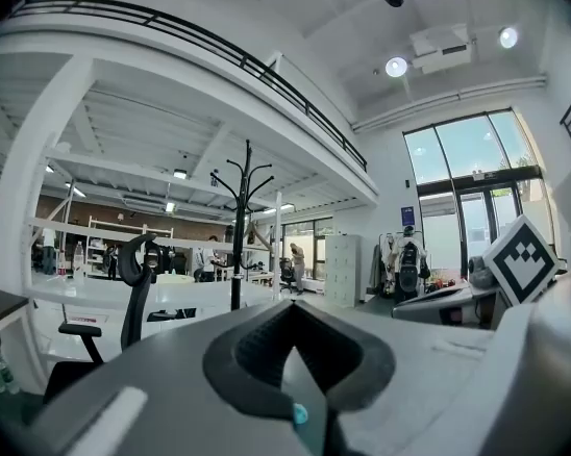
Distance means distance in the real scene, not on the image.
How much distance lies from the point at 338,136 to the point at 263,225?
12.865ft

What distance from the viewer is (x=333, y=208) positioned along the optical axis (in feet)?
14.690

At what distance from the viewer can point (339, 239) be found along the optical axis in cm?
400.7

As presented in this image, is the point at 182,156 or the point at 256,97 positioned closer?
the point at 256,97

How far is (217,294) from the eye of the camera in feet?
4.104

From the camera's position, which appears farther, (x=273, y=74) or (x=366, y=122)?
(x=366, y=122)

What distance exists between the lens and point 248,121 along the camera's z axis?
1.327 metres

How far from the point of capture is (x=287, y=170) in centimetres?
280.9

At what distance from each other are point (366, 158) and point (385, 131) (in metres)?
1.002

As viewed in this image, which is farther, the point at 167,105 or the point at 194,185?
the point at 167,105

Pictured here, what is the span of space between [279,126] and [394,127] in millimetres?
3997

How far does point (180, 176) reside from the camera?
2100mm

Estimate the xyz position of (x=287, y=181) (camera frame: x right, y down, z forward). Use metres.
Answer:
(0.031, -1.002, 3.295)

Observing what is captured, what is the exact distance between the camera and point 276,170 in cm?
282.0

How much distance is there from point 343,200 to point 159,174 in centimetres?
426.7

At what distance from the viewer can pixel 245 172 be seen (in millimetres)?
867

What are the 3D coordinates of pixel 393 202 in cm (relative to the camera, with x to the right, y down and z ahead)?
(267.4, -61.4, 339.8)

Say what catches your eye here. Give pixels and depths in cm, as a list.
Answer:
- rack (239,226): 82.9 cm
